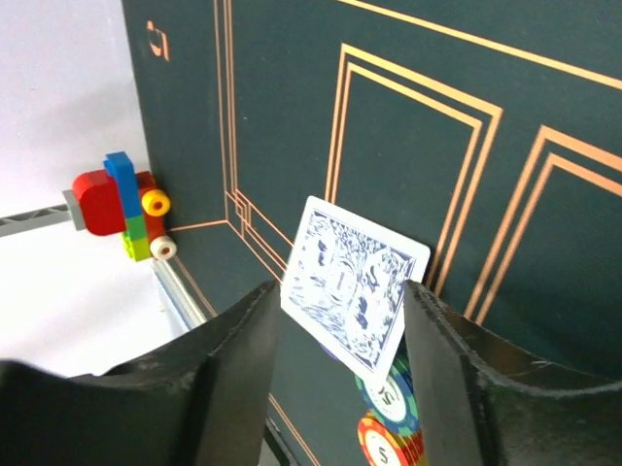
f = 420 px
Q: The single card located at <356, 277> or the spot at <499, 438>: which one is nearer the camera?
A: The spot at <499, 438>
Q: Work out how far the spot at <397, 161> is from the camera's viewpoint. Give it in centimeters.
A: 16.5 centimeters
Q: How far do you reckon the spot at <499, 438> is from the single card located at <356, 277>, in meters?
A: 0.138 meters
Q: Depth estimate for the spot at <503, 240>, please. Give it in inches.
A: 5.2 inches
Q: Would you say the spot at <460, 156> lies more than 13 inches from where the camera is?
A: No
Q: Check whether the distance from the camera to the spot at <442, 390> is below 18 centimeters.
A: Yes
